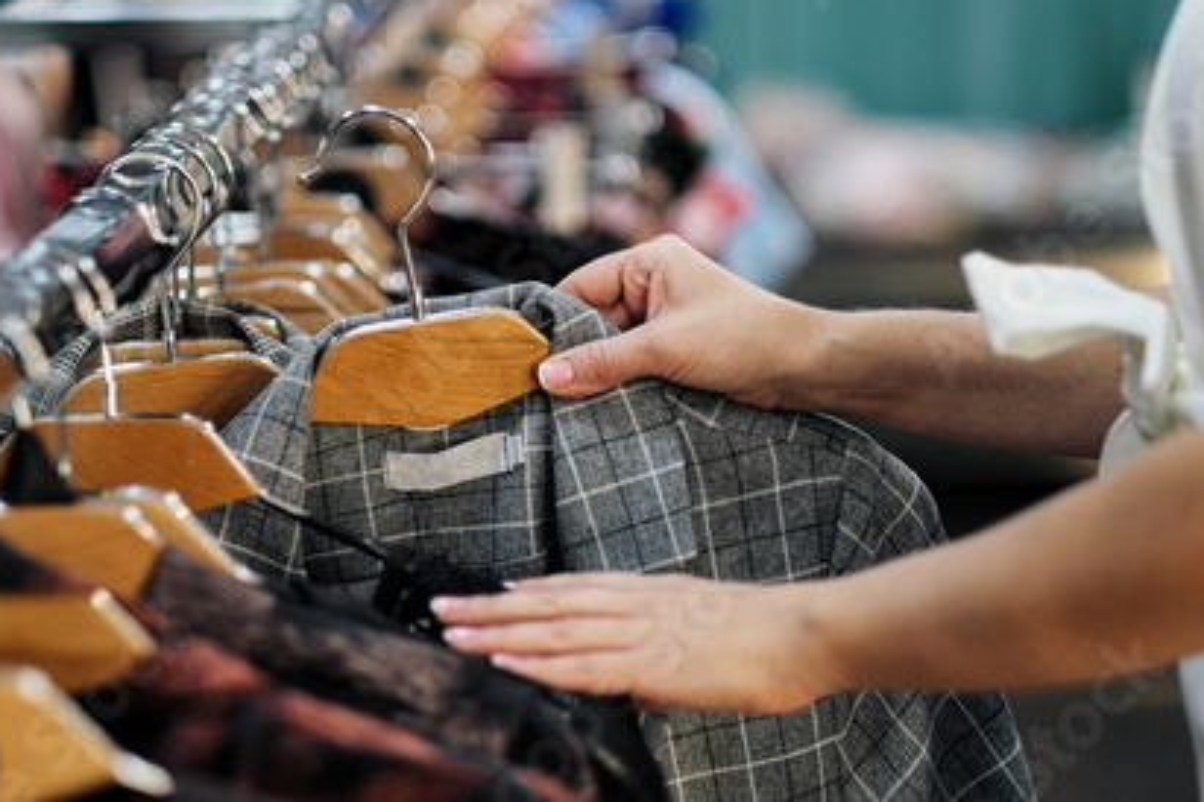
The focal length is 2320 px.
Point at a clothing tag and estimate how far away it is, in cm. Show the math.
Location: (455, 463)
Endpoints: (388, 478), (522, 449)
Apparent size = √((522 - 388)² + (478 - 449)²) = 137 px
Physical size ≈ 7.6 cm
Distance from the camera = focal length × physical size / apparent size = 2320 × 7.6 / 137 = 128.7 cm
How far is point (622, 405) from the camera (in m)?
1.267
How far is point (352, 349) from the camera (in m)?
1.249
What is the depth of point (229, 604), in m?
1.012
